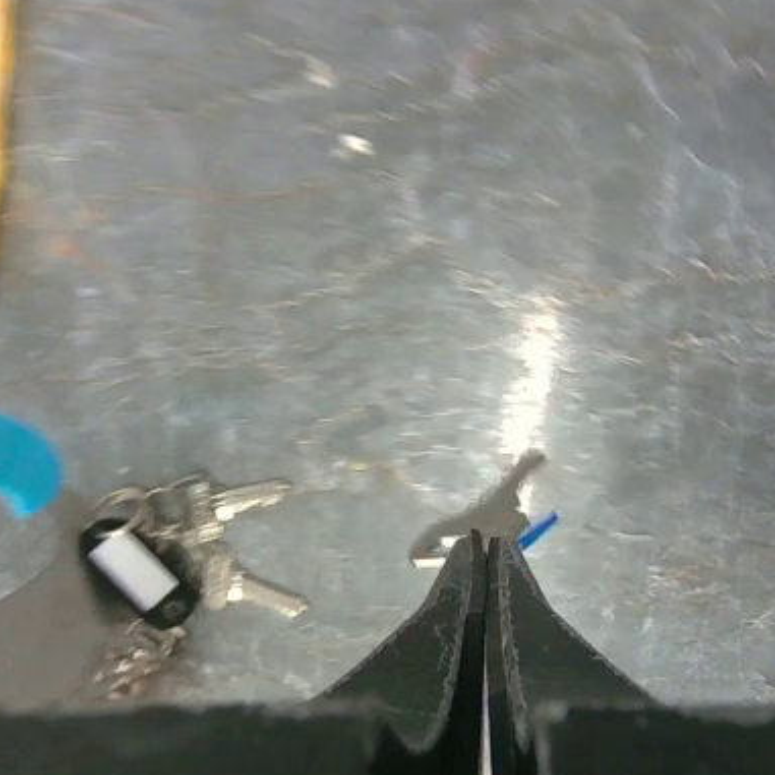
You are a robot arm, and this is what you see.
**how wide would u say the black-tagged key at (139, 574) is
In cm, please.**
2.1 cm

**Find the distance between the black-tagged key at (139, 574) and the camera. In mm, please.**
288 mm

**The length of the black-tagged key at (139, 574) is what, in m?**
0.048 m

